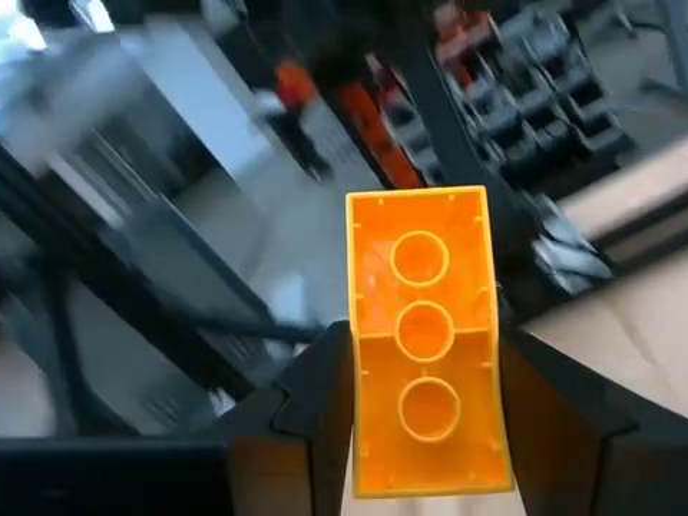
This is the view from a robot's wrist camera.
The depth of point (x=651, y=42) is 2.8 m.
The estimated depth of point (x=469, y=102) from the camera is 2.0 m.
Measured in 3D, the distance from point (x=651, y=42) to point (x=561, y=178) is 1.6 m.
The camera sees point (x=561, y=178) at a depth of 2.1 m.
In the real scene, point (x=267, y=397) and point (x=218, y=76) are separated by 5.2 m, point to point.
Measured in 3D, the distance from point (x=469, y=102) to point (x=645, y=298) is 1.7 m.
